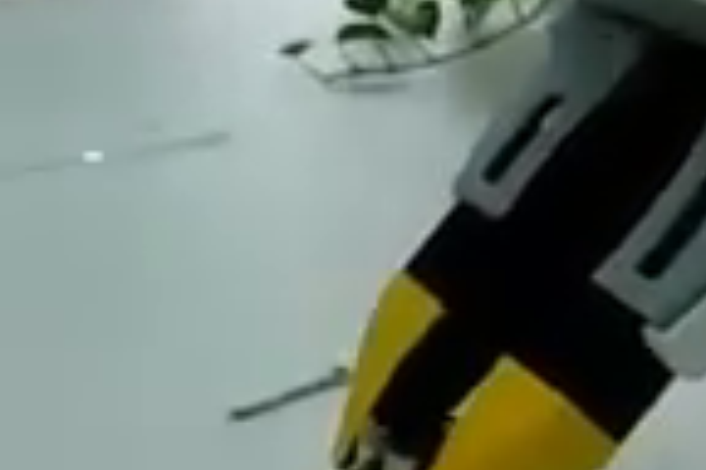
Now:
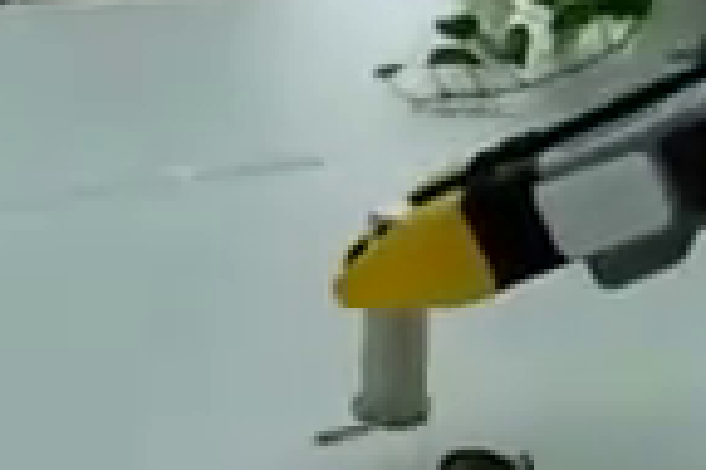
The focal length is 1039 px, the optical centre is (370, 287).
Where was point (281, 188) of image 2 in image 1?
[194, 165]
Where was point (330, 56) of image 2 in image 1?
[241, 36]
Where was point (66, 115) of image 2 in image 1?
out of view
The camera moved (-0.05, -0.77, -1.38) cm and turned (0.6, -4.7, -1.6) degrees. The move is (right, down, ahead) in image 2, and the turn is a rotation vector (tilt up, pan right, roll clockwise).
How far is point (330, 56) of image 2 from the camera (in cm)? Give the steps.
In image 1: (241, 36)
Lens distortion: too large to triangulate
Depth ~ 94.9 cm
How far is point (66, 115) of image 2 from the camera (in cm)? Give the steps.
In image 1: out of view, so can't triangulate
Depth ~ 68.7 cm
